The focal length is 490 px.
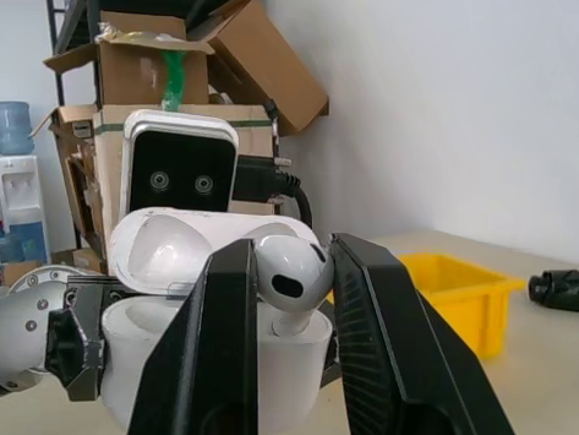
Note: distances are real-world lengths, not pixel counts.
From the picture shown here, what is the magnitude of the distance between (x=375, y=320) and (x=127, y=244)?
0.321 feet

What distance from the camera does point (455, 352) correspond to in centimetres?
6.6

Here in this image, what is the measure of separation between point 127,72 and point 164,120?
2.933 ft

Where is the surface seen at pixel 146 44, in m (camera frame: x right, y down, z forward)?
(-0.290, -0.349, 0.962)

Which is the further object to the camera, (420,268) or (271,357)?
(420,268)

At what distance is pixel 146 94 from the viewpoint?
1015 millimetres

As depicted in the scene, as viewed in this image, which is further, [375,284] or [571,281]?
[571,281]

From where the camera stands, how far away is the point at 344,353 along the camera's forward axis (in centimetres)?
7.9

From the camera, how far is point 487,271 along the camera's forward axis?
48.5cm

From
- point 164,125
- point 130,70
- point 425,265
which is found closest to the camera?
point 164,125

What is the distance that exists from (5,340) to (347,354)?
0.214 meters

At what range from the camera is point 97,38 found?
0.971 m

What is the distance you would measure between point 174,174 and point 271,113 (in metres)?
0.932

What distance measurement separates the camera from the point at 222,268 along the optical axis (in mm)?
78

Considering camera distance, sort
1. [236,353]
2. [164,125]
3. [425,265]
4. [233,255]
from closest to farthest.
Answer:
[236,353] < [233,255] < [164,125] < [425,265]

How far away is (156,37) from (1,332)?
88.4cm

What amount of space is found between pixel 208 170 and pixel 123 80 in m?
0.901

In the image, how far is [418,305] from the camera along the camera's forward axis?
7.1 centimetres

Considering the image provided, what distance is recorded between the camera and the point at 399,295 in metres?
0.073

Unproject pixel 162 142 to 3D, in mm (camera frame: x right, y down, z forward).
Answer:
(-49, -29, 185)

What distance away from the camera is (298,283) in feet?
0.308

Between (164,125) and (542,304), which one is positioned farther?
(542,304)

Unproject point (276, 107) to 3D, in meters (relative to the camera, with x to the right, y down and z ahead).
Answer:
(-0.032, -0.250, 1.095)
